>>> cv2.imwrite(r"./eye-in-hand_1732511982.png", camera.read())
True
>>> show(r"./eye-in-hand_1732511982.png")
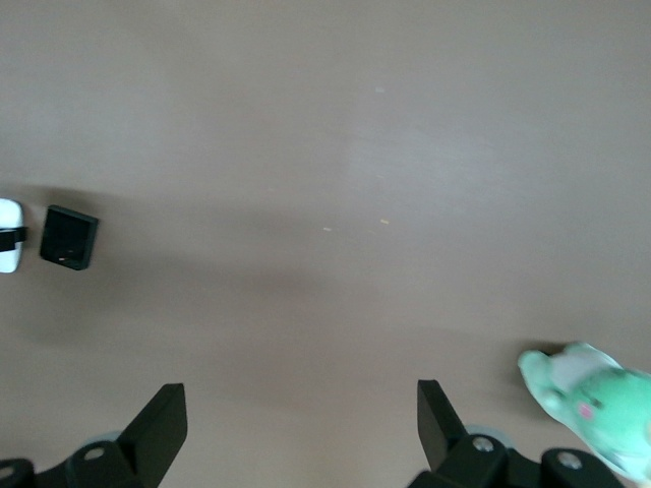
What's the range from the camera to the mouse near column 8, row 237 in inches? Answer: Roughly 22.2 inches.
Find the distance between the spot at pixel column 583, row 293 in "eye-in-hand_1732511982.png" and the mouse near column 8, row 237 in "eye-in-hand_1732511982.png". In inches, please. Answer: Roughly 32.4 inches.
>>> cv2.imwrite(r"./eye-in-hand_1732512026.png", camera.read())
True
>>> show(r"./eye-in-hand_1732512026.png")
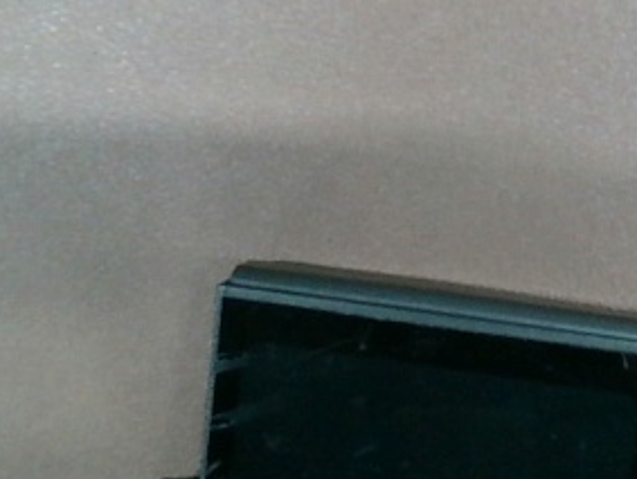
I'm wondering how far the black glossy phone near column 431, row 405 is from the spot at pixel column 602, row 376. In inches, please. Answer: Roughly 1.0 inches.
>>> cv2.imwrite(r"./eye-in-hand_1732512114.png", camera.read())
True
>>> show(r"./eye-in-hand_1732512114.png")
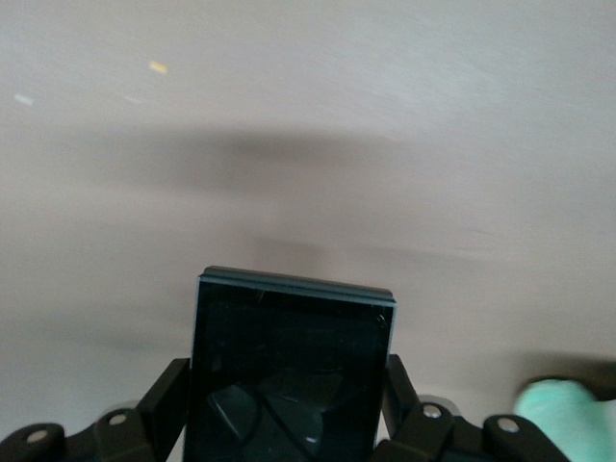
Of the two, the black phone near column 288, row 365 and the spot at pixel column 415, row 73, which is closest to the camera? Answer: The black phone near column 288, row 365.
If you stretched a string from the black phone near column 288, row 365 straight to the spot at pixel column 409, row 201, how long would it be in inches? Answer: Roughly 4.3 inches.
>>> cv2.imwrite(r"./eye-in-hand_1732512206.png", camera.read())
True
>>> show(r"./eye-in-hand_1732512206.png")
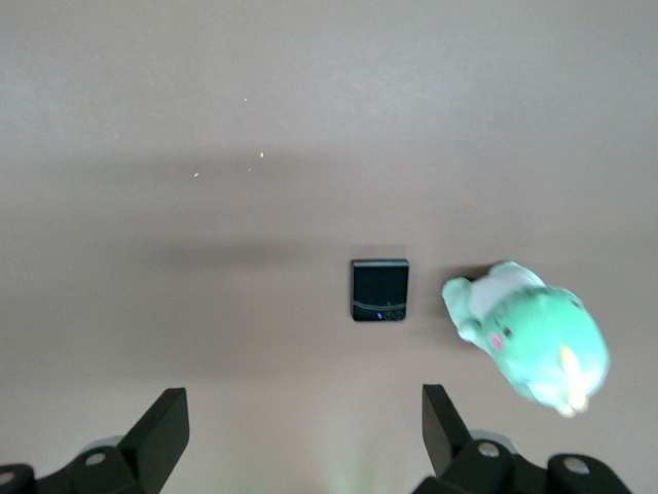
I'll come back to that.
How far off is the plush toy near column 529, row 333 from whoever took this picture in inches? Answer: Roughly 13.8 inches.
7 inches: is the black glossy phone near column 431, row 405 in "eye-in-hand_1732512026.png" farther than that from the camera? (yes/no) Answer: No.
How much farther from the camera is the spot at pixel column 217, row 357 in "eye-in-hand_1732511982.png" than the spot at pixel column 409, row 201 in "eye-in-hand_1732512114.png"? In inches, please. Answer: 16.0 inches.
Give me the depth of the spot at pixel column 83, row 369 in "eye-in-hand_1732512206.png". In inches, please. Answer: Roughly 21.5 inches.
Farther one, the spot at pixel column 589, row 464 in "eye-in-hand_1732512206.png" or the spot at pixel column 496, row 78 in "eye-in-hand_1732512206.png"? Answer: The spot at pixel column 496, row 78 in "eye-in-hand_1732512206.png".
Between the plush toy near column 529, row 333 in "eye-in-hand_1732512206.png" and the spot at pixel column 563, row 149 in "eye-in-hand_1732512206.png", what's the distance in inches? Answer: Roughly 9.5 inches.
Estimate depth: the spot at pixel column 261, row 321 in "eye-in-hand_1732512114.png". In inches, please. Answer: Roughly 5.3 inches.
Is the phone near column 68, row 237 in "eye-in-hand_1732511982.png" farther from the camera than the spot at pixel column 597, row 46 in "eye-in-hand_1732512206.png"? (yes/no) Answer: Yes.
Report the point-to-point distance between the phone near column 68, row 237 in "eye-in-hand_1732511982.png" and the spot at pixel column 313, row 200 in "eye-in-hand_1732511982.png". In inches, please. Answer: Roughly 14.6 inches.
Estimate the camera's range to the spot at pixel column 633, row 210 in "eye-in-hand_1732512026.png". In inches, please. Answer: Roughly 5.4 inches.
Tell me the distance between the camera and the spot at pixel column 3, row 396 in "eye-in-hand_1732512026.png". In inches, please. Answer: Roughly 6.6 inches.
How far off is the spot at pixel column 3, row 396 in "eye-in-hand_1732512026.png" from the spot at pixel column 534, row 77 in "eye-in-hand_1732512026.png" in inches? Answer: Roughly 4.3 inches.
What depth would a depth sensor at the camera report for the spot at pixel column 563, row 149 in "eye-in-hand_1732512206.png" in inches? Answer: Roughly 18.3 inches.
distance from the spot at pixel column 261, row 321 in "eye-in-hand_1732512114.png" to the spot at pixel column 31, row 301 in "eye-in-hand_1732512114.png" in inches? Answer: Roughly 7.8 inches.
